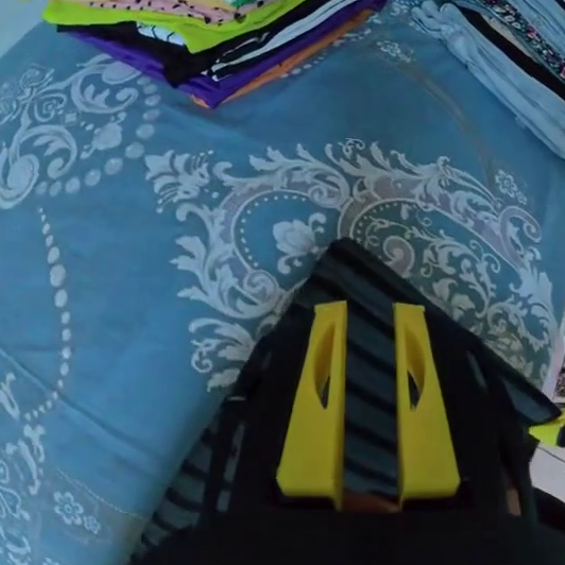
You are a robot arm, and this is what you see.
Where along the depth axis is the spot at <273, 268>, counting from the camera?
29.6 cm.
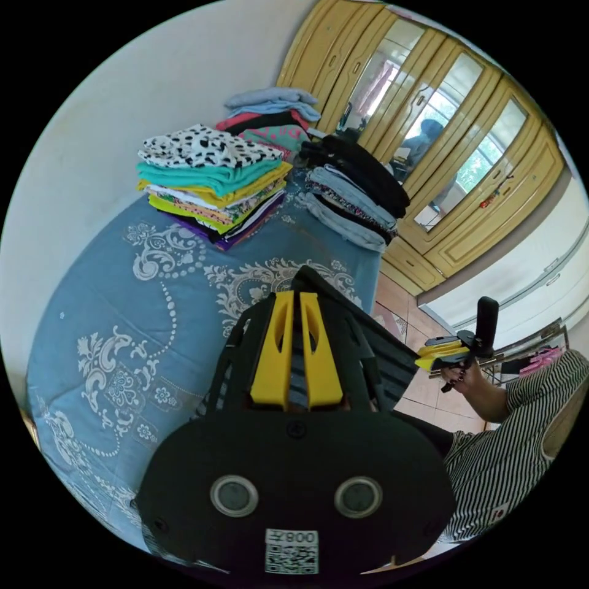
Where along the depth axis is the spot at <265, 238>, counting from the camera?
61.7 cm.
